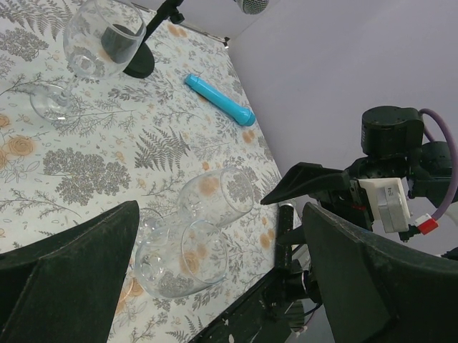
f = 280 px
For alignment with the patterned cloth at [145, 135], would you move the gripper left or right? Reply in plain English.
left
remaining fingertip advance to the patterned cloth at [145, 135]? Reply in plain English.
318mm forward.
